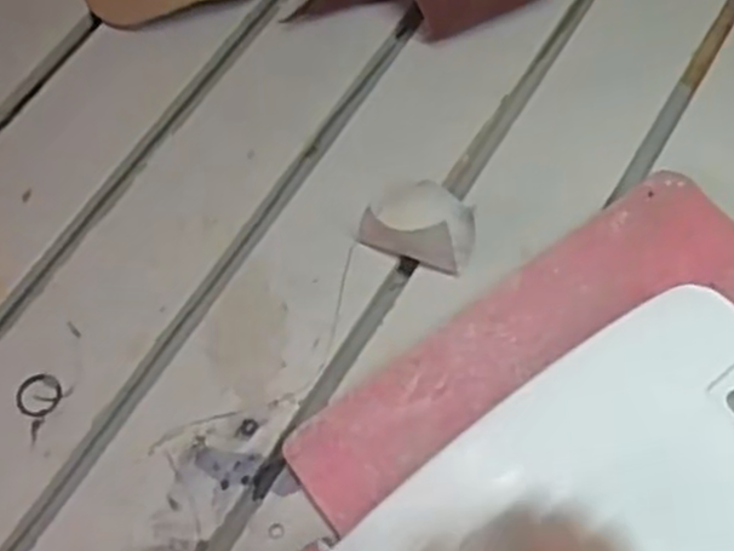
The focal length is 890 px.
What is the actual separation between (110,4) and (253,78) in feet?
0.41

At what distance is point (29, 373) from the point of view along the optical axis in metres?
0.59

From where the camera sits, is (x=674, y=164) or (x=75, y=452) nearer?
(x=75, y=452)

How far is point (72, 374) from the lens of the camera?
586 millimetres

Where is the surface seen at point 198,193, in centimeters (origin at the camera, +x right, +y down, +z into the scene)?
(-11.6, -5.7, 63.2)

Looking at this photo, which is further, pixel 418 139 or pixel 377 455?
pixel 418 139

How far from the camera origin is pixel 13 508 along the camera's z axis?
1.809 ft

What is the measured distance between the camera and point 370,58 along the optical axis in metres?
0.68

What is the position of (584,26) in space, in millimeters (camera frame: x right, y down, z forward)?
(169, -194, 689)

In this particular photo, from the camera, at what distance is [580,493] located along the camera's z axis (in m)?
0.48

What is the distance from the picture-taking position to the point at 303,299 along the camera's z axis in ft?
1.95

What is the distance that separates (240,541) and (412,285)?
197 mm

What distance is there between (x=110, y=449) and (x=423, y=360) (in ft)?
0.66

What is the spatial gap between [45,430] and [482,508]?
27.8 centimetres

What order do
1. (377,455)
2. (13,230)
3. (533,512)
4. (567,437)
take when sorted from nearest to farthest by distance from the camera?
(533,512)
(567,437)
(377,455)
(13,230)

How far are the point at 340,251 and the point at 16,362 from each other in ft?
0.72

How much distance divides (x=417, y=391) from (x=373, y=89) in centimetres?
23.7

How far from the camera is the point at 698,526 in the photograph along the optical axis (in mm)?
473

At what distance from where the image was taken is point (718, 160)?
0.63m

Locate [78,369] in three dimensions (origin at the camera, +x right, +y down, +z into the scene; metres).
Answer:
(-0.185, 0.061, 0.587)

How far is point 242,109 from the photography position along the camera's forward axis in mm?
657

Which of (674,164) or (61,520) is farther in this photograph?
(674,164)

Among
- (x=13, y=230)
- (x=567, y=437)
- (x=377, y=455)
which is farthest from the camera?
(x=13, y=230)
